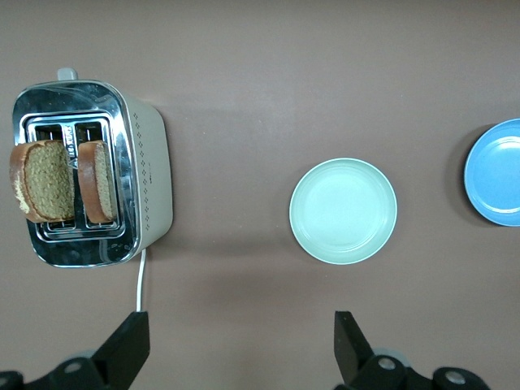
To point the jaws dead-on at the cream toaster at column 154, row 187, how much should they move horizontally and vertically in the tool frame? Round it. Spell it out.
Left sixteen centimetres / up five centimetres
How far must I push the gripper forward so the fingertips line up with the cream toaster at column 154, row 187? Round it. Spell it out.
Thirty-three centimetres
